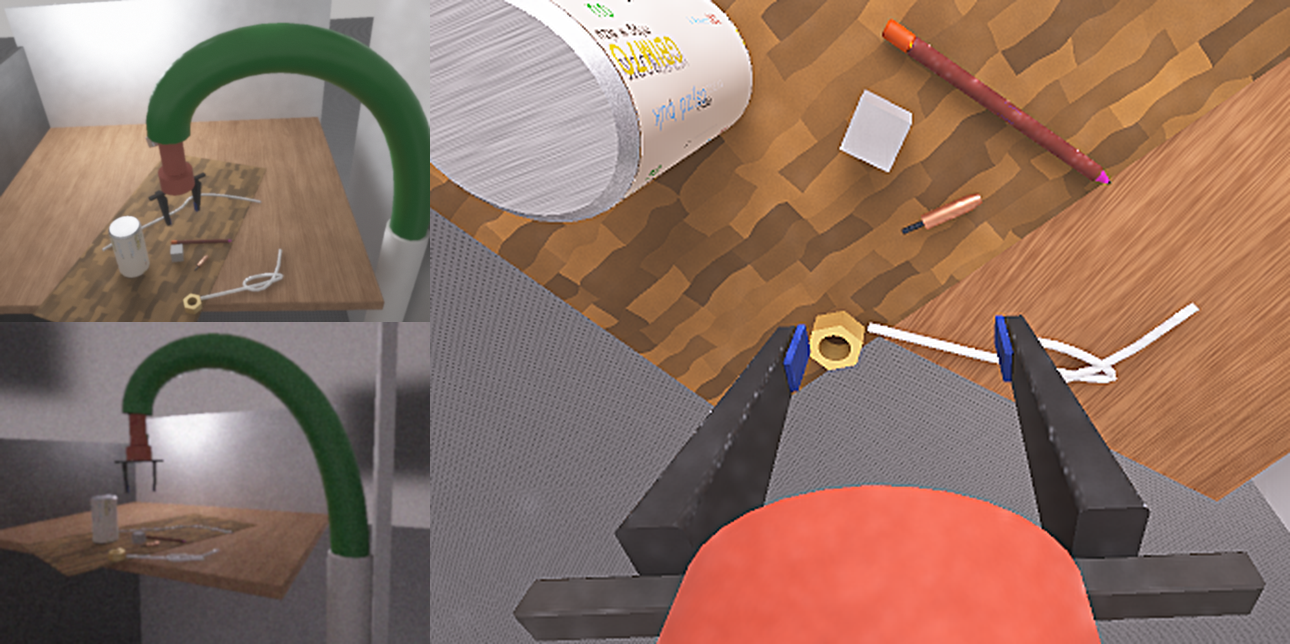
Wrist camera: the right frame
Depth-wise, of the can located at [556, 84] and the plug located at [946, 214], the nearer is the can.
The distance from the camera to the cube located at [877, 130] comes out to 221 millimeters.
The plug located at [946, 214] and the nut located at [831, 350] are 121 millimeters apart.
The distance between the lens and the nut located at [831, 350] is 324 millimeters.
